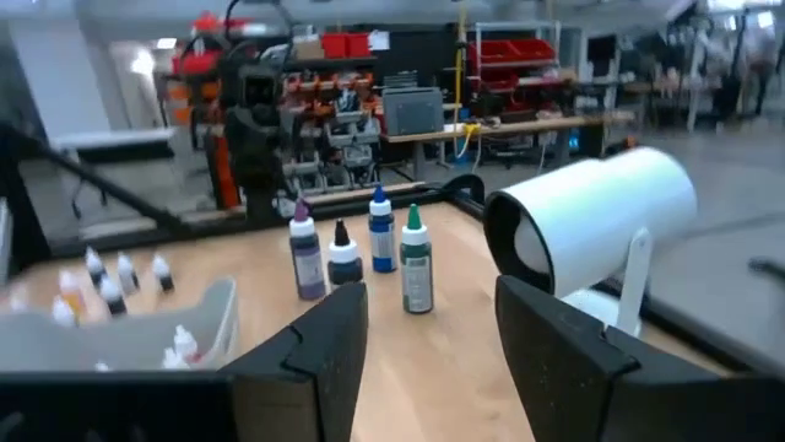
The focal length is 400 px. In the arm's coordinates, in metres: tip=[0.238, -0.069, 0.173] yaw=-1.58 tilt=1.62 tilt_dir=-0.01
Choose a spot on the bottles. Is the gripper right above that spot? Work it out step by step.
Bottles: at (416, 263)
Spot straight below the gripper: below the picture
Error right in the picture ≈ 0.001 m
Error up in the picture ≈ 0.285 m
Picture right, in the arm's axes = (cos(yaw), sin(yaw)) = (cos(-1.58), sin(-1.58)) = (-0.009, -1.000)
Picture up, in the arm's axes = (-sin(yaw), cos(yaw)) = (1.000, -0.009)
Move = error right × picture right + error up × picture up = 0.001 × (-0.009, -1.000) + 0.285 × (1.000, -0.009) = (0.285, -0.004) m
New position = tip + move = (0.238, -0.069) + (0.285, -0.004) = (0.523, -0.073) m
Length of the move = √(0.285² + (-0.004)²) = 0.285 m
Lined up (within 0.02 m)? 0.285 ≥ 0.02, so no
